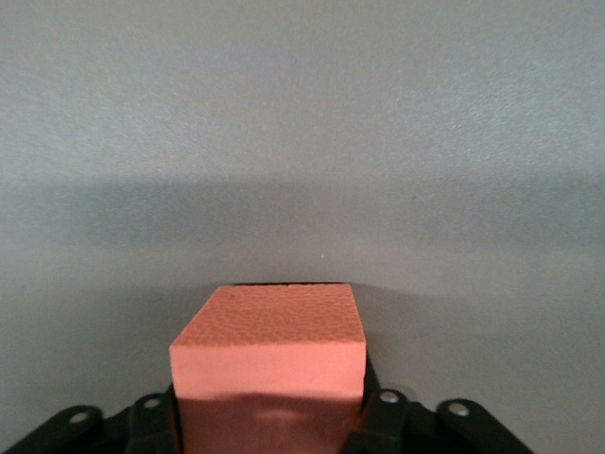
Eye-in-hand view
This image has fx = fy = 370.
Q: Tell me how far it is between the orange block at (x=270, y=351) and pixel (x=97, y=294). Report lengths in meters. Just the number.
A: 0.124
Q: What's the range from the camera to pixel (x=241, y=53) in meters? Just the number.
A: 0.165
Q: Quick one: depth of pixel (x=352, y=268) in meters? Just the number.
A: 0.177
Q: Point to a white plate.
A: not found
